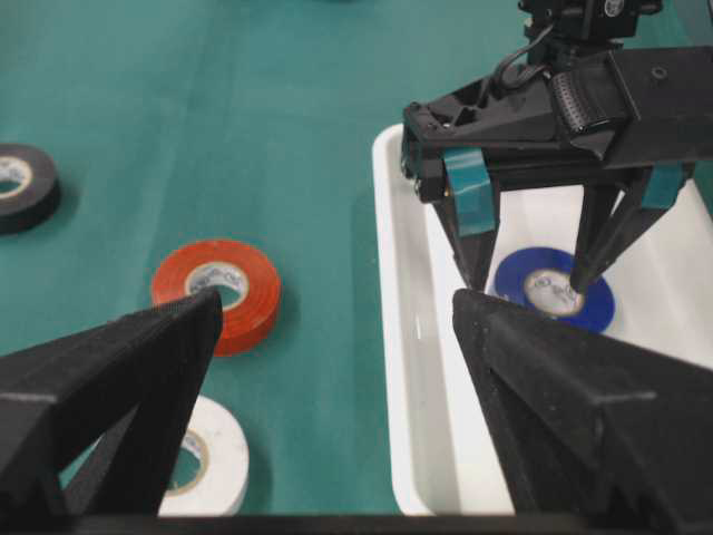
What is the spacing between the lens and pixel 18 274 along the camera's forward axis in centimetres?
42.6

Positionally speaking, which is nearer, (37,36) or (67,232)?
(67,232)

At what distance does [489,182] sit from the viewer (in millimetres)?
311

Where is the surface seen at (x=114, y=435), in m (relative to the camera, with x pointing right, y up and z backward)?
(-0.041, -0.027, -0.123)

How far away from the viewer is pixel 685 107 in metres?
0.28

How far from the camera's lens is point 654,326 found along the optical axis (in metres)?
0.46

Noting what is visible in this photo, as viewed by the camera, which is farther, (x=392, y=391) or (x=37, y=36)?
(x=37, y=36)

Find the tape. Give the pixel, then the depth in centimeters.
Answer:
(555, 287), 44.7 centimeters

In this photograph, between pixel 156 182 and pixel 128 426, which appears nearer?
pixel 128 426

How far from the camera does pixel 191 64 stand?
0.57 m

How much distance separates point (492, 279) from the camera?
1.516ft

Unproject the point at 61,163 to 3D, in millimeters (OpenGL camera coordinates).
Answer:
(-196, 77, -487)

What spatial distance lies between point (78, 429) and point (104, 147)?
0.45m

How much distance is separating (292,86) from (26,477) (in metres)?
0.52

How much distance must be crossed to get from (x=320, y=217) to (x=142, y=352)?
14.82 inches

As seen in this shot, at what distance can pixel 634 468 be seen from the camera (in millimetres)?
78

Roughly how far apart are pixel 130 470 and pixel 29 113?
46.3 cm

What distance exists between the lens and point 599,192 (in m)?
0.35
